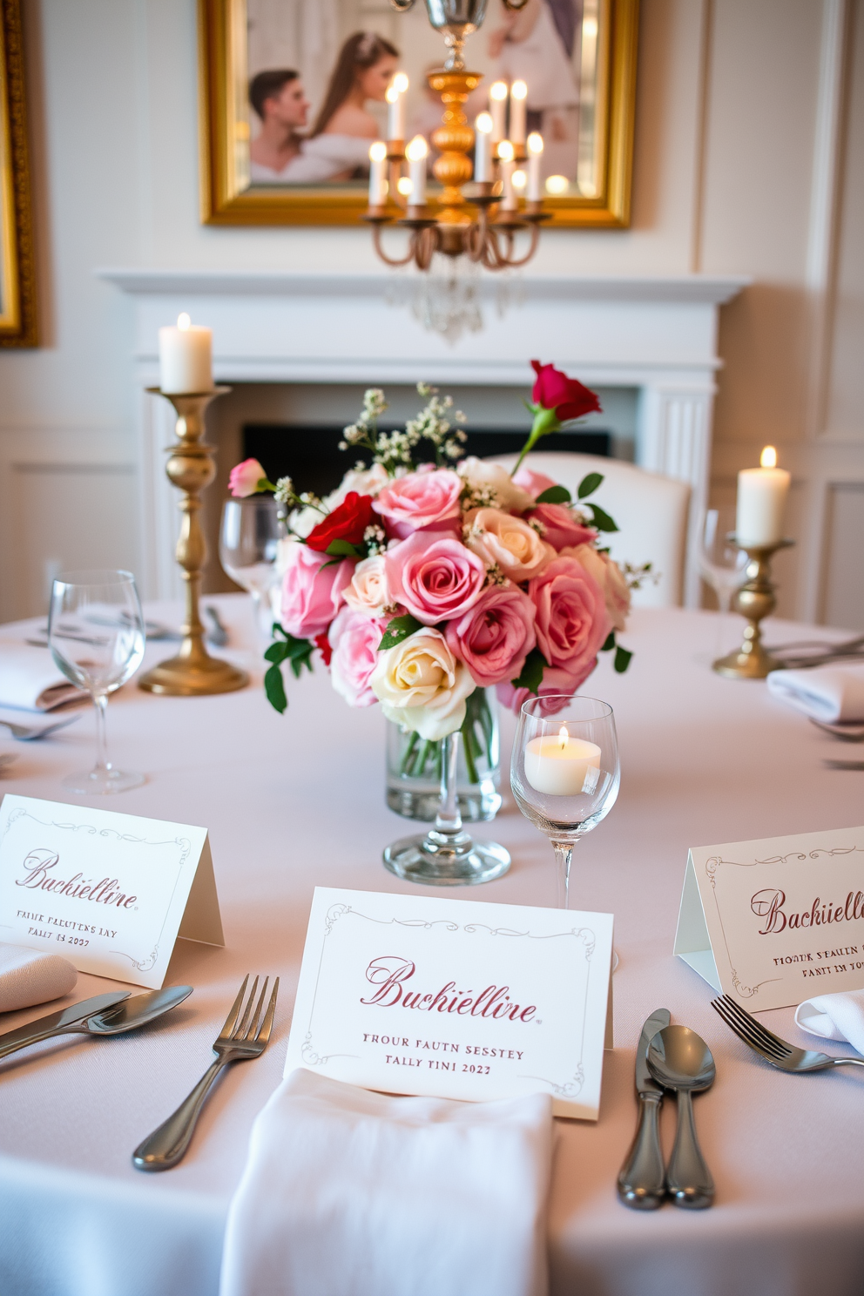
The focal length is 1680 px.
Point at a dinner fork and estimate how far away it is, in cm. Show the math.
Location: (226, 1050)
Edge pixels: (148, 1169), (278, 977)
Size in the image = sqrt((278 - 148)^2 + (1169 - 977)^2) = 232 px
Real size ≈ 11.9 cm
Distance from the camera = focal length * real size / size in the image = 1680 * 11.9 / 232 = 86.2 cm
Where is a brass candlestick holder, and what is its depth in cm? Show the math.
Location: (191, 559)
Edge pixels: (191, 393), (193, 696)
Size in the image = sqrt((193 - 191)^2 + (696 - 393)^2) = 303 px
Real size ≈ 28.5 cm
Distance from the camera = focal length * real size / size in the image = 1680 * 28.5 / 303 = 158.0 cm
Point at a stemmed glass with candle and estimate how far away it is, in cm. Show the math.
Location: (565, 772)
Edge pixels: (563, 906), (565, 696)
Size in the image = sqrt((565 - 563)^2 + (906 - 696)^2) = 210 px
Real size ≈ 12.0 cm
Distance from the camera = focal length * real size / size in the image = 1680 * 12.0 / 210 = 96.0 cm
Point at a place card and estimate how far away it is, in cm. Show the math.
Location: (454, 998)
Edge pixels: (300, 980), (609, 1016)
Size in the image = sqrt((609 - 300)^2 + (1016 - 980)^2) = 311 px
Real size ≈ 16.7 cm
Distance from the camera = focal length * real size / size in the image = 1680 * 16.7 / 311 = 90.2 cm
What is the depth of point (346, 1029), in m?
0.90
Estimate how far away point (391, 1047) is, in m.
0.89
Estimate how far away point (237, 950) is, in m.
1.03
